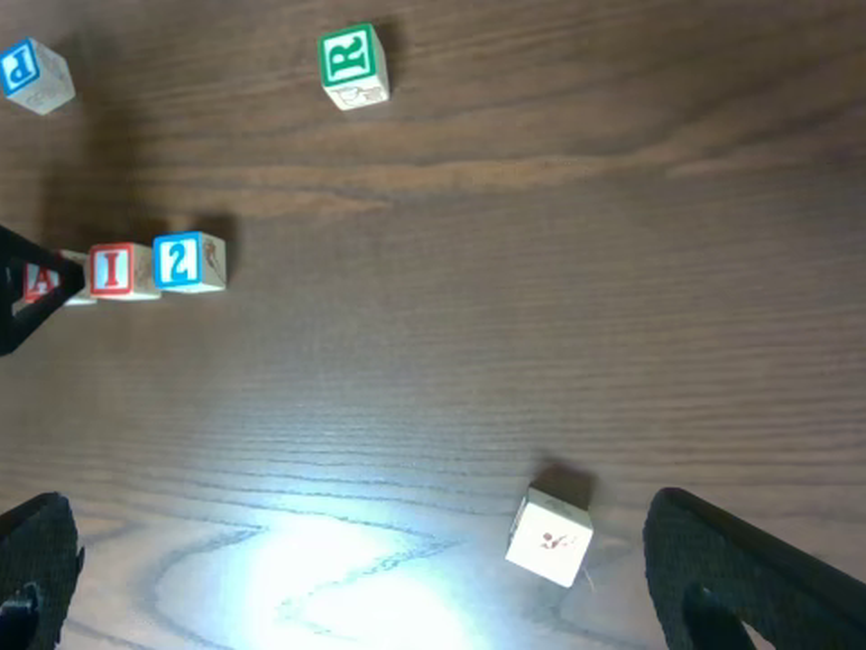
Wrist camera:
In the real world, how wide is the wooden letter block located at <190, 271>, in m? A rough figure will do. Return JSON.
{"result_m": 0.04}
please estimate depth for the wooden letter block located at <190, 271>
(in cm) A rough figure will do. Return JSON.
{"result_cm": 32}
